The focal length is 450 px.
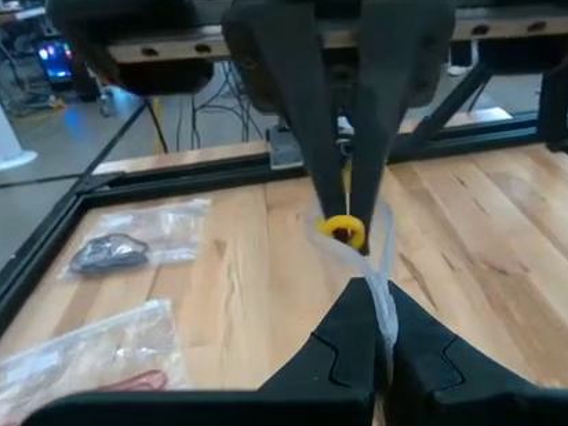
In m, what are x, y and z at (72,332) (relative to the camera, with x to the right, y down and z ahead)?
(-0.210, 0.120, 0.467)

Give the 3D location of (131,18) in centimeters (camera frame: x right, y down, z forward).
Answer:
(-5.3, -6.9, 16.6)

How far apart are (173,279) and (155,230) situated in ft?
0.40

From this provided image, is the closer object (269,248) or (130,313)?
(130,313)

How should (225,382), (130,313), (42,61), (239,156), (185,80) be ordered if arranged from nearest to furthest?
(185,80)
(225,382)
(130,313)
(239,156)
(42,61)

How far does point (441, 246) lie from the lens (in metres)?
0.49

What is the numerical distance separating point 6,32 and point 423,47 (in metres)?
5.26

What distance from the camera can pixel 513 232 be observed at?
490mm

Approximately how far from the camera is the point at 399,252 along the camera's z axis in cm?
49.2

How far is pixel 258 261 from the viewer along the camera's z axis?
0.52 metres

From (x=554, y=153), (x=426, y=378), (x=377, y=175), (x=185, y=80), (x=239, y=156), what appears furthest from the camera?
(x=239, y=156)

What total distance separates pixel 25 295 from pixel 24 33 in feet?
15.97

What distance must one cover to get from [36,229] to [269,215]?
7.345 ft

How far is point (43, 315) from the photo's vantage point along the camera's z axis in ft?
1.65

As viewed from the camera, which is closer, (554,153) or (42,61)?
(554,153)

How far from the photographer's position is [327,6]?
14.9 cm

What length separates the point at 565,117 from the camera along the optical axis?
0.65 metres

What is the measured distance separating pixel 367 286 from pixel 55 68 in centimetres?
509.2

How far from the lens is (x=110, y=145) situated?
10.607 feet

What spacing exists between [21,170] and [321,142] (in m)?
3.65

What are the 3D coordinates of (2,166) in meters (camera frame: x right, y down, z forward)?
(-2.008, -0.333, 3.436)

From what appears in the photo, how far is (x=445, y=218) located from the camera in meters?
0.54
